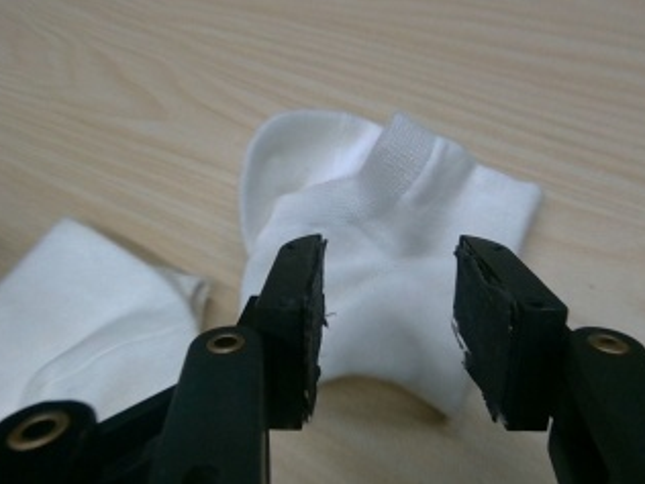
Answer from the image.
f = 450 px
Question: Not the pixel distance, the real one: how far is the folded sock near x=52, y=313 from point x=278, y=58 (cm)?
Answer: 14.6 centimetres

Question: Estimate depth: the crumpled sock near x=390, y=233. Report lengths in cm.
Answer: 14.4 centimetres

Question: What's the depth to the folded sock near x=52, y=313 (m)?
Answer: 0.144 metres

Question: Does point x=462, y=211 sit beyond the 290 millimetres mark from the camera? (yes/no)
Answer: No

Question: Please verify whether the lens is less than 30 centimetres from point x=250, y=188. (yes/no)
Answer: Yes

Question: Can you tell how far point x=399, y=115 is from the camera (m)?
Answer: 0.135 metres

